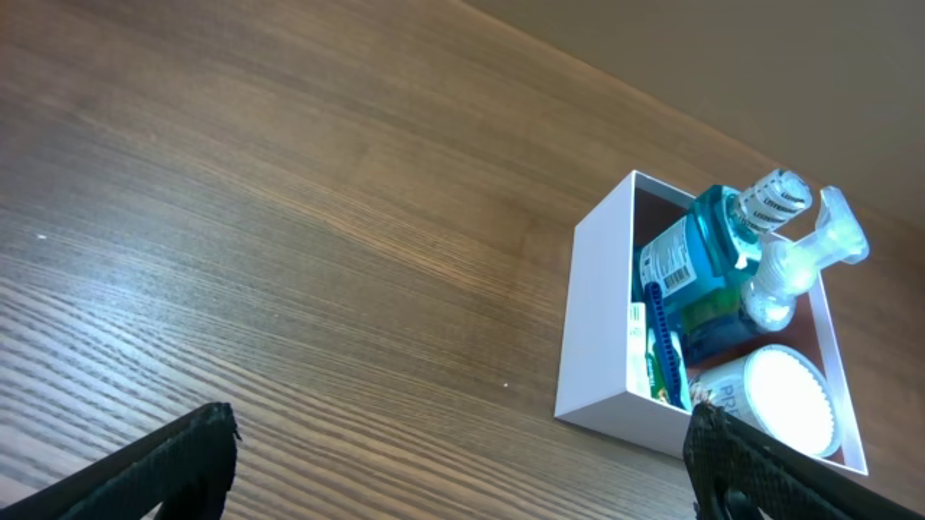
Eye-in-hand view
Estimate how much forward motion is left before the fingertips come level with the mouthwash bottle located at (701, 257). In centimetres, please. 23.9
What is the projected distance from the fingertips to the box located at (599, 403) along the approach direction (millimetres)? 166
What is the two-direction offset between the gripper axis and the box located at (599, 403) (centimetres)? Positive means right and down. (9.1, 14.9)
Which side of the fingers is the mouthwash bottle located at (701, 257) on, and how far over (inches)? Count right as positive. 6.9
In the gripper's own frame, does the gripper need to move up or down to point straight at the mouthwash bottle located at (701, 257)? down
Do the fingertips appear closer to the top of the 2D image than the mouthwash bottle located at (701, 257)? no
